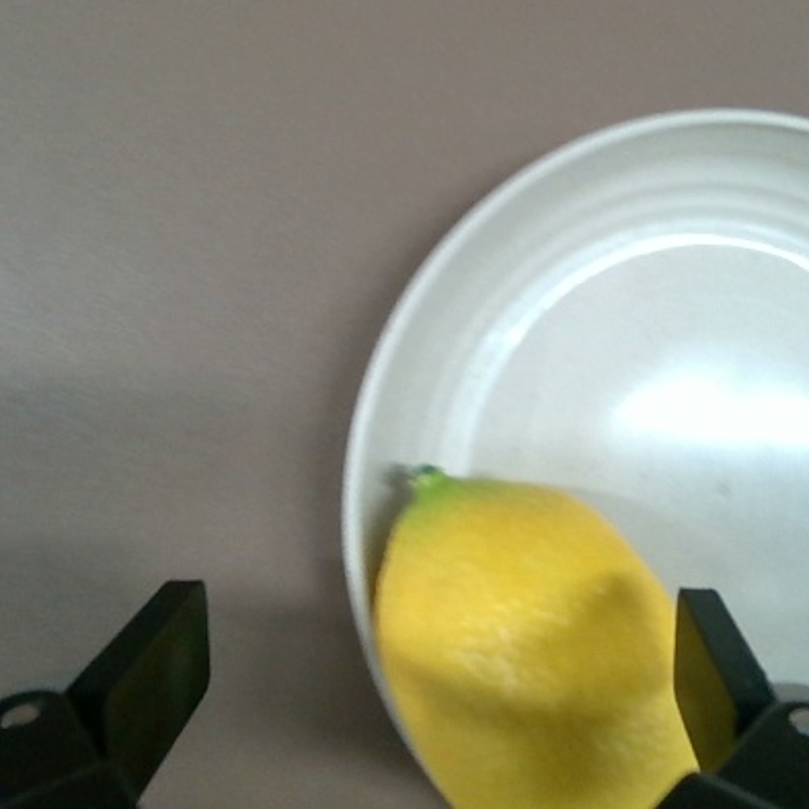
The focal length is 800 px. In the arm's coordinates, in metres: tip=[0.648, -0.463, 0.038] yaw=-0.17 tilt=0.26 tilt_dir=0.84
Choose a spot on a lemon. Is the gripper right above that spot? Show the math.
Lemon: pixel (520, 623)
Spot straight below the gripper: (443, 625)
Gap right in the picture ~ 0.015 m
Gap up in the picture ~ 0.003 m
Picture right, in the arm's axes = (cos(yaw), sin(yaw)) = (cos(-0.17), sin(-0.17)) = (0.986, -0.169)
Picture up, in the arm's axes = (-sin(yaw), cos(yaw)) = (0.169, 0.986)
Move = gap right * picture right + gap up * picture up = 0.015 * (0.986, -0.169) + 0.003 * (0.169, 0.986) = (0.015, 0.000) m
Target = tip + move = (0.648, -0.463) + (0.015, 0.000) = (0.663, -0.463) m
Distance to move = sqrt(0.015**2 + 0.000**2) = 0.015 m
Lined up (within 0.02 m)? 0.015 < 0.02, so yes
